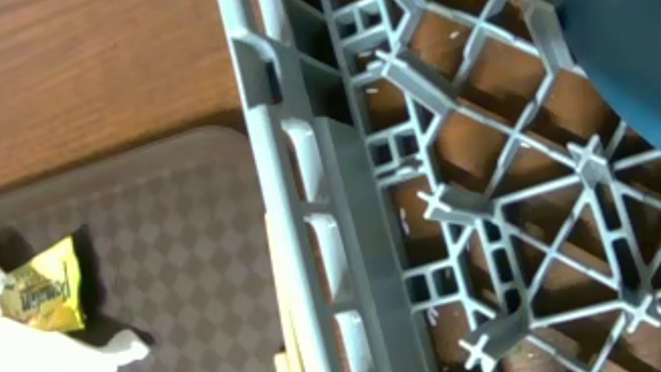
ok so the spot at pixel column 326, row 322 and the spot at pixel column 498, row 162, which one is further away from the camera in this shot
Tell me briefly.
Answer: The spot at pixel column 498, row 162 is the farther one.
Which lies at a shorter distance from the camera: the spot at pixel column 649, row 162 or the spot at pixel column 411, row 136? Tell me briefly.
Answer: The spot at pixel column 649, row 162, I think.
Need to know the nearer one: the spot at pixel column 417, row 21 or the spot at pixel column 595, row 166. Tell me briefly.
Answer: The spot at pixel column 595, row 166 is closest.
Along the viewing direction, how far away is the spot at pixel column 449, row 231? Tell me briefly.
Answer: Looks like 296 millimetres.
how far apart the spot at pixel column 411, row 136 and the spot at pixel column 498, row 162
Tell me briefly.
Answer: About 46 millimetres, straight-line.
